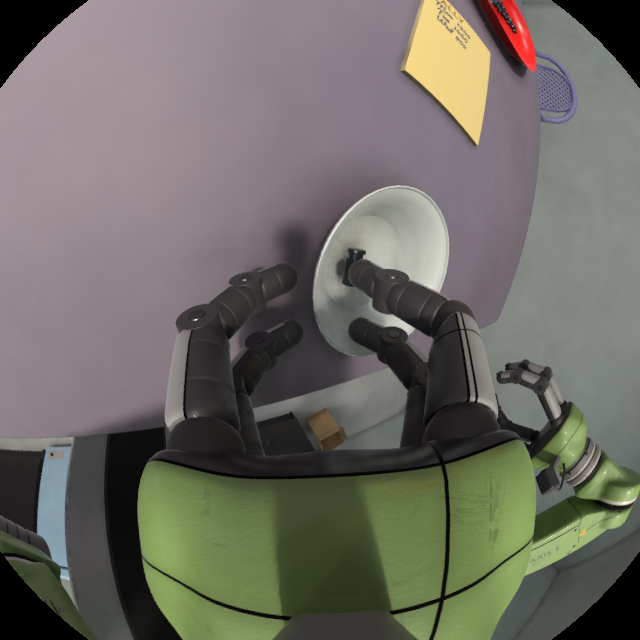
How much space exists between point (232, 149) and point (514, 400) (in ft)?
6.53

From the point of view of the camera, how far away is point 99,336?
0.11 m

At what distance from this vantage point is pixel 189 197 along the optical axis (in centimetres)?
10.6

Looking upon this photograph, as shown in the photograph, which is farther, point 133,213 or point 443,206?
point 443,206

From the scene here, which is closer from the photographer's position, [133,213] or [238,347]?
[133,213]

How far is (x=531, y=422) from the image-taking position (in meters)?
1.11

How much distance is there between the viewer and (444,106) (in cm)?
13.3

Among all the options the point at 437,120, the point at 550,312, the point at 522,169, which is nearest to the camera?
the point at 437,120

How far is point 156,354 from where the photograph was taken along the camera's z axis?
13.9 centimetres

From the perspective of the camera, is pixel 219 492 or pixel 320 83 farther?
pixel 320 83

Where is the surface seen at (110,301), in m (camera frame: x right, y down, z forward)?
(-0.129, -0.011, 0.107)

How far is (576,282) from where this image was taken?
804 mm

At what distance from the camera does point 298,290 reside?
0.17 meters

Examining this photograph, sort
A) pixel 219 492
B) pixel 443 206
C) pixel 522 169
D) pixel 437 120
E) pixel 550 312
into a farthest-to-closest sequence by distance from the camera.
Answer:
pixel 550 312 → pixel 522 169 → pixel 443 206 → pixel 437 120 → pixel 219 492

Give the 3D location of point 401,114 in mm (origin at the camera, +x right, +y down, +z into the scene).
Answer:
(65, -163, 131)

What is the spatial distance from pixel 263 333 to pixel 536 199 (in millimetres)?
1787

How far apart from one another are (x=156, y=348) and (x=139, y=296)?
40 millimetres

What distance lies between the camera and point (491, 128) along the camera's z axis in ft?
0.57

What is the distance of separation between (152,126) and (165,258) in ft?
0.26

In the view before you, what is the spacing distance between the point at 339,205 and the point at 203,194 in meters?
0.09

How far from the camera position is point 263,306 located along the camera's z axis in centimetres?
11.1

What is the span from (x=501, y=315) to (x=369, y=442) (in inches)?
62.54

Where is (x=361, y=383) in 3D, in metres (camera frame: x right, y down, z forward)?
(0.301, 0.461, 1.668)
